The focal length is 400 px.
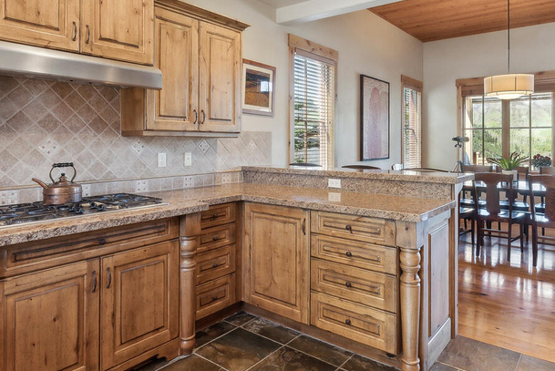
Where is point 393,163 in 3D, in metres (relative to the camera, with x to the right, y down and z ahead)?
(1.85, -0.37, 6.17)

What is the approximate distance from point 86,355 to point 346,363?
1.40 metres

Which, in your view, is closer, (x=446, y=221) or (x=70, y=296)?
(x=70, y=296)

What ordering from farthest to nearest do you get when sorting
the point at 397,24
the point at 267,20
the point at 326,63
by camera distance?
the point at 397,24, the point at 326,63, the point at 267,20

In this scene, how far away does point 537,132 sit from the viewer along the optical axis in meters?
6.22

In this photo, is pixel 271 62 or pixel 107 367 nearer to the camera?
pixel 107 367

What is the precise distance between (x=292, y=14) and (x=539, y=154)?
16.1 ft

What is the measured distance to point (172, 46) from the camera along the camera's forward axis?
8.91ft

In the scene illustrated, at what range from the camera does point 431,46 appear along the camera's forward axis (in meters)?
7.03

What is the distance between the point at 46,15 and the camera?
6.68ft

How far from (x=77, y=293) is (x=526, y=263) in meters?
4.16

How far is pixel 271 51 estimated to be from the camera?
3986 millimetres

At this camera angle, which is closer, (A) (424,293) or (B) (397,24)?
(A) (424,293)

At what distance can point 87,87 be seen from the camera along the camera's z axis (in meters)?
2.63

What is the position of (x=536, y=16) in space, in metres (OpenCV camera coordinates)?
(3.92, -2.55, 5.52)

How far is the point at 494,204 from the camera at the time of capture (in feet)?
14.0

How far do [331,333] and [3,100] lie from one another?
7.78 feet

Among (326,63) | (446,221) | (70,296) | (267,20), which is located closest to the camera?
(70,296)

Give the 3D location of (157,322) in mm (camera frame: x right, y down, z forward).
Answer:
(-673, 758, 2395)

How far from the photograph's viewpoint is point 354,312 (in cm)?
240

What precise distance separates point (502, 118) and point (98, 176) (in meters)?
6.40

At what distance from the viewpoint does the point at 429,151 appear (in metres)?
7.31

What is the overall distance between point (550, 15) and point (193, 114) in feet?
18.7
